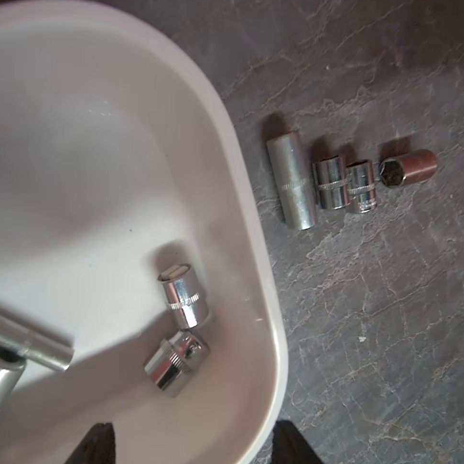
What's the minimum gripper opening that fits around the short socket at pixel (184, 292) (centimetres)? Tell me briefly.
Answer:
That'd be about 2.1 centimetres.
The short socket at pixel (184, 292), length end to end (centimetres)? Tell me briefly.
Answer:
I'd put the short socket at pixel (184, 292) at 3.2 centimetres.
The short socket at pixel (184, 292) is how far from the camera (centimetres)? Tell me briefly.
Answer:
The short socket at pixel (184, 292) sits about 16.7 centimetres away.
